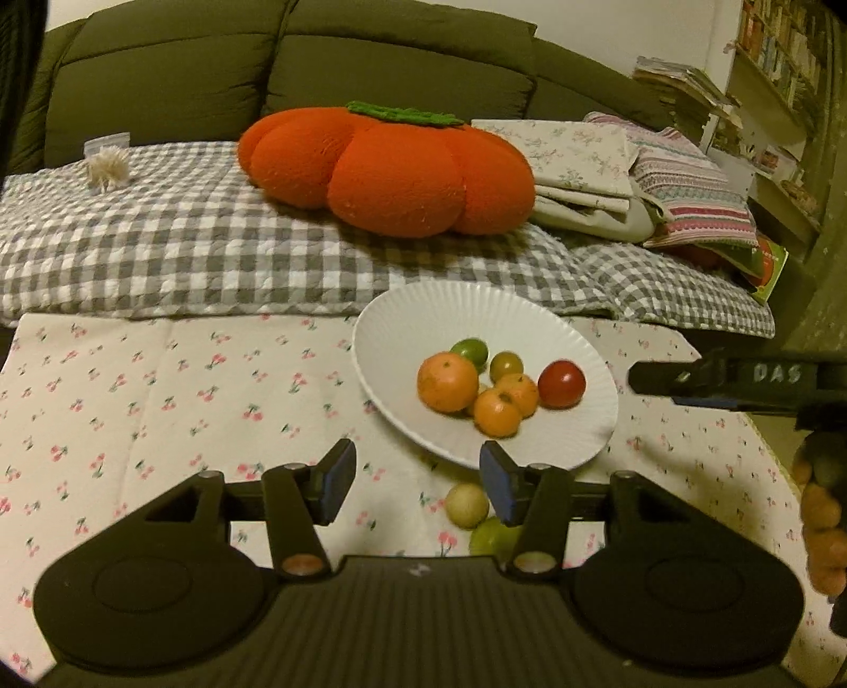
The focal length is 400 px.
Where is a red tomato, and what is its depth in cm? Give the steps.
Position in the image: (561, 384)
Edge pixels: (561, 360), (561, 409)
Apparent size = 409 - 360 = 49 px
Real size ~ 3.7 cm
Depth = focal length * real size / apparent size = 400 * 3.7 / 49 = 30.2 cm
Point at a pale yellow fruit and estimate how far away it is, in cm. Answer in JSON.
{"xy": [467, 504], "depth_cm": 21.3}
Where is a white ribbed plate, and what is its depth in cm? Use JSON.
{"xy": [424, 313], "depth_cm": 33.9}
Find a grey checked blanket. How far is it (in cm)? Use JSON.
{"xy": [159, 238], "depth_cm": 29.7}
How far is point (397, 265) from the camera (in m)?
0.368
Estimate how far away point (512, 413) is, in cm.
24.7
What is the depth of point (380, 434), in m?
0.260
